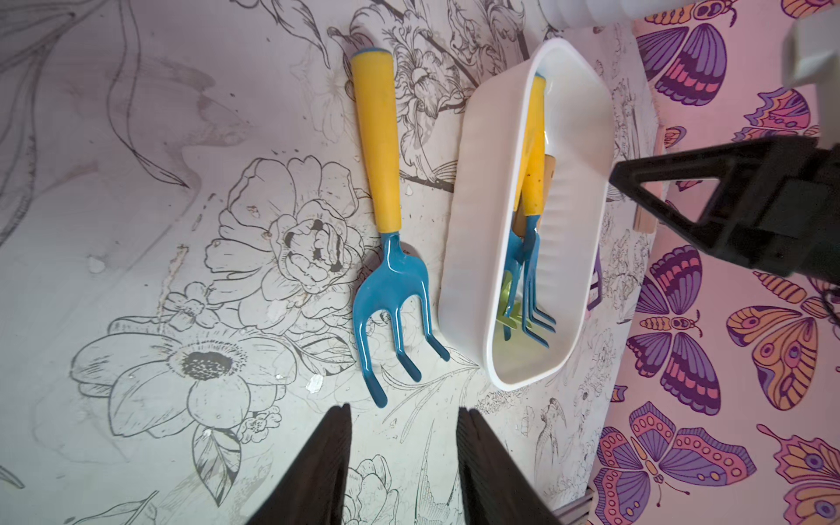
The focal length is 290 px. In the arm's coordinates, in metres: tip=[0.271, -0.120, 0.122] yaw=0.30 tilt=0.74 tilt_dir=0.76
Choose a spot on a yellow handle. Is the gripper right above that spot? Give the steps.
Yellow handle: at (372, 62)
Where the gripper would land: (289, 319)
Error right in the picture: about 0.047 m
Error up in the picture: about 0.141 m
Picture right, in the arm's axes = (cos(yaw), sin(yaw)) = (cos(0.30), sin(0.30)) = (0.955, 0.296)
Picture up, in the arm's axes = (-sin(yaw), cos(yaw)) = (-0.296, 0.955)
Move = error right * picture right + error up * picture up = 0.047 * (0.955, 0.296) + 0.141 * (-0.296, 0.955) = (0.003, 0.149) m
Goal = tip + move = (0.271, -0.120) + (0.003, 0.149) = (0.274, 0.029) m
Length of the move = sqrt(0.003^2 + 0.149^2) = 0.149 m
Lined up (within 0.02 m)? 0.149 >= 0.02, so no
